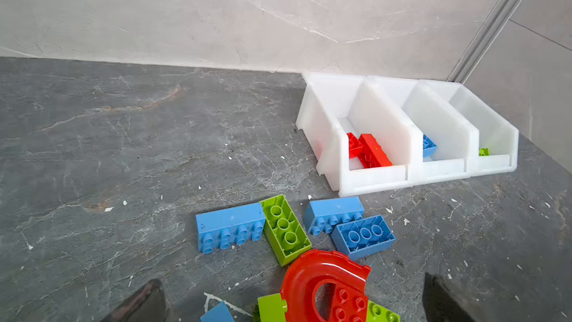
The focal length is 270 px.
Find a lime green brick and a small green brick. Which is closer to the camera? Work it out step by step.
Lime green brick: at (286, 235), depth ≈ 27.2 cm
Small green brick: at (270, 313), depth ≈ 20.7 cm
Depths: 20.7 < 27.2
Answer: small green brick
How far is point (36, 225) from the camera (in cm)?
23.6
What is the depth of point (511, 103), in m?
0.716
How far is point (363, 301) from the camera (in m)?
0.242
